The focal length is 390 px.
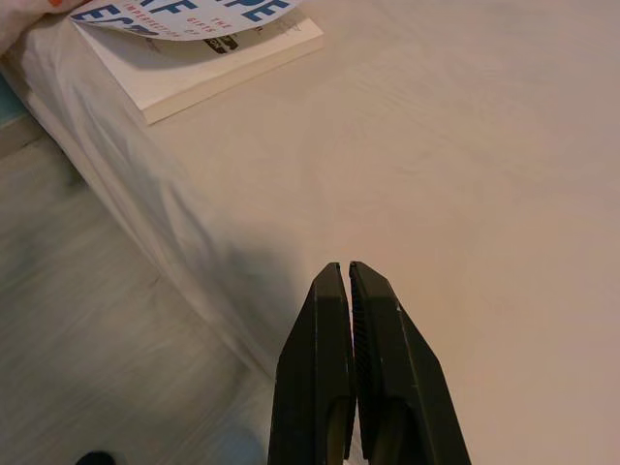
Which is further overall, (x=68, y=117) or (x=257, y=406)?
(x=257, y=406)

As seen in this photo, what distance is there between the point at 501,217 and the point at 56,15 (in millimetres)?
457

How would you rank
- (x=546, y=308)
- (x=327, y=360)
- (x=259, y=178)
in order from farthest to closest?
(x=259, y=178) > (x=546, y=308) > (x=327, y=360)

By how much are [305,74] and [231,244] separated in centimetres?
19.4

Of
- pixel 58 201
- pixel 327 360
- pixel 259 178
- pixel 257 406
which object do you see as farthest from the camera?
pixel 58 201

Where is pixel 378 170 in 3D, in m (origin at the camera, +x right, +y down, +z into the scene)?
(0.058, -0.048, 0.326)

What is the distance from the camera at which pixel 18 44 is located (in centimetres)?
38.8

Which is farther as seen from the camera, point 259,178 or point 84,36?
point 84,36

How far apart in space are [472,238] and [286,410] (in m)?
0.261

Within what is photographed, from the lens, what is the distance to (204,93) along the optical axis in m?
0.353

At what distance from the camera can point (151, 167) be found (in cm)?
32.4

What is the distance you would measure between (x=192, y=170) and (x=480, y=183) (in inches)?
9.29

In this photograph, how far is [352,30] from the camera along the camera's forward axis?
42.6cm

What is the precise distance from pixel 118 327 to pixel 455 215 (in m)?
0.726

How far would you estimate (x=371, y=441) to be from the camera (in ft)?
0.237

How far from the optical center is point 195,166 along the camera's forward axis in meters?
0.314

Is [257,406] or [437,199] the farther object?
[257,406]

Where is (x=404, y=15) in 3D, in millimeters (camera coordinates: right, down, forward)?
(109, -241, 444)

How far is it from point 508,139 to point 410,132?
89 millimetres

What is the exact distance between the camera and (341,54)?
0.403 metres

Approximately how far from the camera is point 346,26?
0.428 meters

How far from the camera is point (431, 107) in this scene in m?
0.371

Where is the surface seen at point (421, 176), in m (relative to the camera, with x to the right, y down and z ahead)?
(0.094, -0.043, 0.325)
